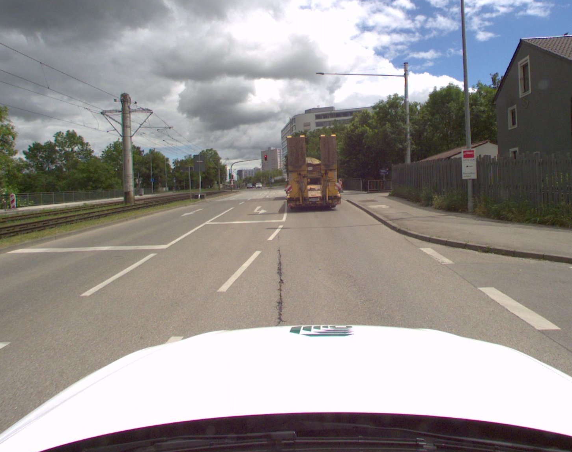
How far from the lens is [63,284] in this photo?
6.33 metres

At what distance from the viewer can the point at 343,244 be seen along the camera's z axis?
8.76 metres

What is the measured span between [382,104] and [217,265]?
2834 centimetres

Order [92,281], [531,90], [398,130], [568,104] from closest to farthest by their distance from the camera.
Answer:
1. [92,281]
2. [568,104]
3. [531,90]
4. [398,130]

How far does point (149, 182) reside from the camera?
76.6 m

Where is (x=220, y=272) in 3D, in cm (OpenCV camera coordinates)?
(-107, 74, 673)

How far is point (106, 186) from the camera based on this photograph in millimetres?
58581

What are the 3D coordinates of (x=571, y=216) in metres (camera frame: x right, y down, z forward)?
(7.34, -0.23, 9.26)

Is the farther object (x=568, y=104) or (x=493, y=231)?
(x=568, y=104)

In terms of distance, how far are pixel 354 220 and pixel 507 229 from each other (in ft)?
17.9

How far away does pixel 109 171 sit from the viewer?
59.9 meters

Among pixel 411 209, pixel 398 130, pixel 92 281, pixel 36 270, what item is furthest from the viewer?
pixel 398 130

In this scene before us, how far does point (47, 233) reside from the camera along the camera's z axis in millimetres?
12614

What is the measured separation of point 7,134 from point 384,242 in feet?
128

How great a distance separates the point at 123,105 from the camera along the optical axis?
1164 inches

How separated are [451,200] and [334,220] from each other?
14.1 feet

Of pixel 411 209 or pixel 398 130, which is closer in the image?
pixel 411 209

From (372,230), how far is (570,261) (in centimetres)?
513

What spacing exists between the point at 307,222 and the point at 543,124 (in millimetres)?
14985

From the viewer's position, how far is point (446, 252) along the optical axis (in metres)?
7.65

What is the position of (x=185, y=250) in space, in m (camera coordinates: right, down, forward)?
(-2.16, 0.50, 8.81)

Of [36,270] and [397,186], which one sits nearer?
[36,270]

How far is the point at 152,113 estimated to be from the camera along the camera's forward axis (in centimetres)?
3000
